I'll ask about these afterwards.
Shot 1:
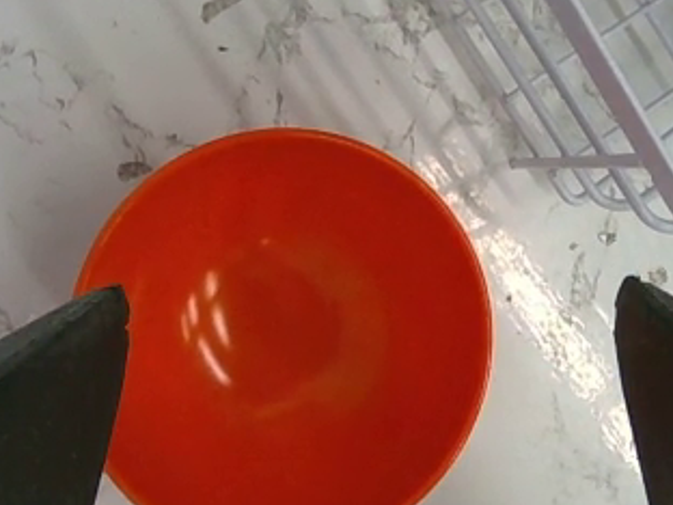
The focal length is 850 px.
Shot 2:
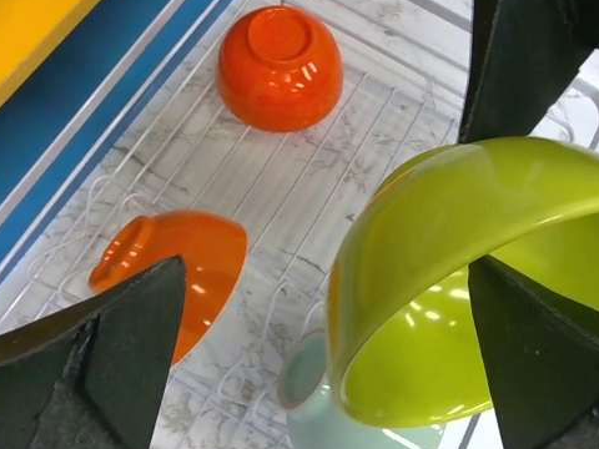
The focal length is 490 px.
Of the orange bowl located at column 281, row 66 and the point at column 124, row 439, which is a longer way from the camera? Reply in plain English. Farther: the orange bowl located at column 281, row 66
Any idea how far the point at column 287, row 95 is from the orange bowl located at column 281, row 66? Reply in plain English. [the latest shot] Straight line: 23 mm.
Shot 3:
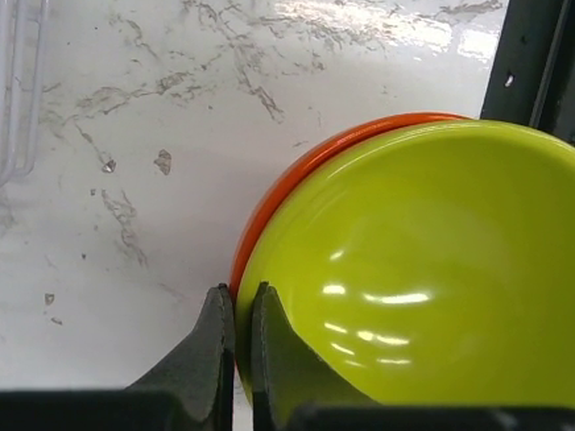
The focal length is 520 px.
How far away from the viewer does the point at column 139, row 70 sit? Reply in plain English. About 227 mm from the camera.
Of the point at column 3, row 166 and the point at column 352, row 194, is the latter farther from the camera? No.
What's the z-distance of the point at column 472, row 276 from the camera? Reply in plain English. 171 mm.
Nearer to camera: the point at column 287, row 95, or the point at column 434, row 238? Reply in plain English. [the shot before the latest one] It's the point at column 434, row 238.
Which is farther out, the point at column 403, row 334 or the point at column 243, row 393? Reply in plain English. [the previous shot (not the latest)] It's the point at column 243, row 393.
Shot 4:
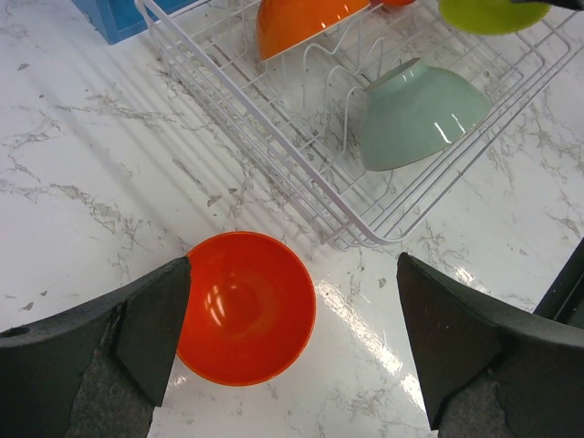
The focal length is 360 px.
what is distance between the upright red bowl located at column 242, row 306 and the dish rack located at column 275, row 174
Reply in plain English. It's about 139 mm.
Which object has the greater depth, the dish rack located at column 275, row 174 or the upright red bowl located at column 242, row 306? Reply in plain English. The dish rack, I'd say.
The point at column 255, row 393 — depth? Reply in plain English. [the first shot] Maybe 261 mm.
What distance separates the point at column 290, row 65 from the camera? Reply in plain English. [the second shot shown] 368 mm or so.
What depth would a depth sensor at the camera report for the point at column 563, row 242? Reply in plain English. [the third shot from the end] Close to 154 mm.
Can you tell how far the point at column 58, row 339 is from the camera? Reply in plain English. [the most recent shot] I'd say 69 mm.
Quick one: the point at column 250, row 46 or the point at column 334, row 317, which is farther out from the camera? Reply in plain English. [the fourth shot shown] The point at column 250, row 46.
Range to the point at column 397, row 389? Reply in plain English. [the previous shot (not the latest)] Estimated at 172 mm.
